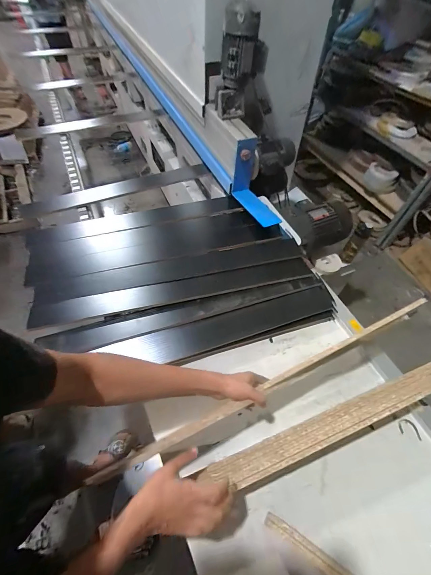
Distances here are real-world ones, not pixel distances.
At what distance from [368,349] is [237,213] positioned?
0.67 meters

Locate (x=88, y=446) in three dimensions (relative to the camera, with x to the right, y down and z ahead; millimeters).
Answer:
(-616, 768, 1298)

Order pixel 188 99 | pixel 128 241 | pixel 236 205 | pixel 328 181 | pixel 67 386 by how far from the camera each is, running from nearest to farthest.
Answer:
pixel 67 386 < pixel 128 241 < pixel 236 205 < pixel 188 99 < pixel 328 181

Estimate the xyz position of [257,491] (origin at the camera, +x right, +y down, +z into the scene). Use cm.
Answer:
(10.0, 48.7, 64.2)

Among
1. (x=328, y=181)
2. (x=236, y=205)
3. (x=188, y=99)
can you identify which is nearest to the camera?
(x=236, y=205)

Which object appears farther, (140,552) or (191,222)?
(140,552)

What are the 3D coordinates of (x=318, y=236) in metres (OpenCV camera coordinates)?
(0.479, -0.239, 1.247)

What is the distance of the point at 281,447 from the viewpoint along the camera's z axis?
613mm

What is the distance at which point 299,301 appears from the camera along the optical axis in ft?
2.81

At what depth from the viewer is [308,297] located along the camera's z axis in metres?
0.86

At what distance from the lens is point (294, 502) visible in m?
0.63

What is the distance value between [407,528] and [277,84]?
4.857 feet

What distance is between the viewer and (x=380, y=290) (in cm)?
183.0

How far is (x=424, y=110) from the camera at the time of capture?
1683 mm

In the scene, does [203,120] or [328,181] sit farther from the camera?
[328,181]

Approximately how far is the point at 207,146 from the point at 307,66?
1.704 ft

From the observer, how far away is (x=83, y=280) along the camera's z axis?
34.51 inches

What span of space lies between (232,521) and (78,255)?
2.902ft

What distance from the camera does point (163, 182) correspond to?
118.5cm

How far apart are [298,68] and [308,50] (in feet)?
0.21

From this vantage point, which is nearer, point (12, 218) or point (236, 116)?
point (236, 116)

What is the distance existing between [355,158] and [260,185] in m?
1.48

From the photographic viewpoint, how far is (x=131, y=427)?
1369 mm
